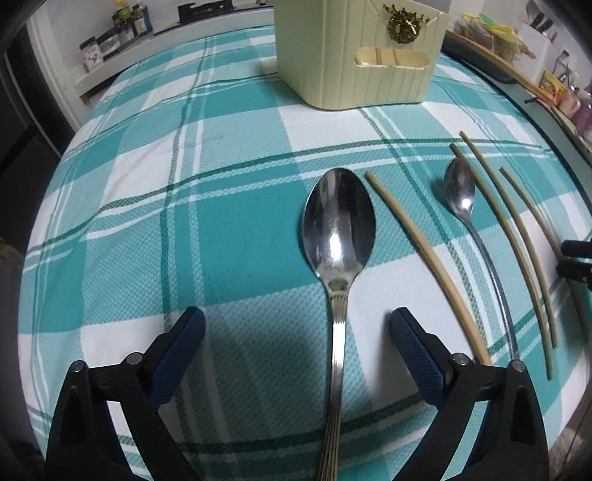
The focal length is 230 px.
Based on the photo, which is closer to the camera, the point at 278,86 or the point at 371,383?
the point at 371,383

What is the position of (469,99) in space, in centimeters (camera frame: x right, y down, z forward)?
(27.6, -22.6, 24.4)

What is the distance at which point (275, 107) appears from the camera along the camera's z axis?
20.1cm

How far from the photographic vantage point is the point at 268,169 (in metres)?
0.161

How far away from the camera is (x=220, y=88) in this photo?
9.08 inches

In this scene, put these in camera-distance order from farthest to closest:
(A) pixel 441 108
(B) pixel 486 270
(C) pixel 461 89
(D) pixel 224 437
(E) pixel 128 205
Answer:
(C) pixel 461 89
(A) pixel 441 108
(E) pixel 128 205
(B) pixel 486 270
(D) pixel 224 437

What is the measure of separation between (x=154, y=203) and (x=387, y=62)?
9.33 inches

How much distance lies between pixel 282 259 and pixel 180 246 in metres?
0.065

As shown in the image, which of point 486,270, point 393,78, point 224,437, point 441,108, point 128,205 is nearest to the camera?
point 224,437

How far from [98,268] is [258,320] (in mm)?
128

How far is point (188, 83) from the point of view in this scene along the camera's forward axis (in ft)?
0.819

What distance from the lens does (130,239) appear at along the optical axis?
13.5cm

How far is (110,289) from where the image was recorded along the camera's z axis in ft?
0.389

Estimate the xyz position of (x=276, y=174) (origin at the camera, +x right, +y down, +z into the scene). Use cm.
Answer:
(-1.4, -4.6, 15.8)

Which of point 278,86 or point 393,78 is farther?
point 278,86

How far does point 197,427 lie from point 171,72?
482 millimetres

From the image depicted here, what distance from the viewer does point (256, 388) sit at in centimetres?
9.7

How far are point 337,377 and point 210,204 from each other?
0.423 feet

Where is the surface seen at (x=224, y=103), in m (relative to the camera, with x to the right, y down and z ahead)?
(-0.076, -0.146, 0.210)

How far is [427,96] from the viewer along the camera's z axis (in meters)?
0.230

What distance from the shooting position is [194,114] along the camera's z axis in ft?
0.668

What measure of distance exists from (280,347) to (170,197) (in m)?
0.128
